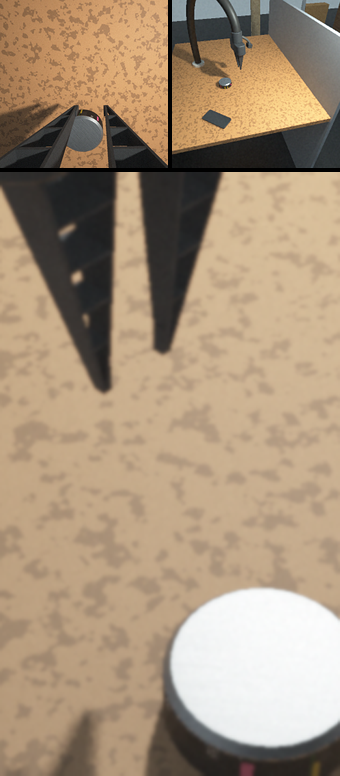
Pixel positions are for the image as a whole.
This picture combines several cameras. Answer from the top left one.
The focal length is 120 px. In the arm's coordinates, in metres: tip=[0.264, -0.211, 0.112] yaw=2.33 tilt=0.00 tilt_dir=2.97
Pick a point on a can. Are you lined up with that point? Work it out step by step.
Can: at (86, 131)
Where the gripper would land: (94, 82)
Offset right in the picture ≈ -0.017 m
Offset up in the picture ≈ -0.092 m
Picture right, in the arm's axes = (cos(yaw), sin(yaw)) = (cos(2.33), sin(2.33)) = (-0.688, 0.725)
Picture up, in the arm's axes = (-sin(yaw), cos(yaw)) = (-0.725, -0.688)
Move = offset right · picture right + offset up · picture up = -0.017 · (-0.688, 0.725) + (-0.092) · (-0.725, -0.688) = (0.078, 0.051) m
Target = tip + move = (0.264, -0.211) + (0.078, 0.051) = (0.342, -0.160) m
Length of the move = √(0.078² + 0.051²) = 0.093 m
Lined up (within 0.02 m)? 0.093 ≥ 0.02, so no
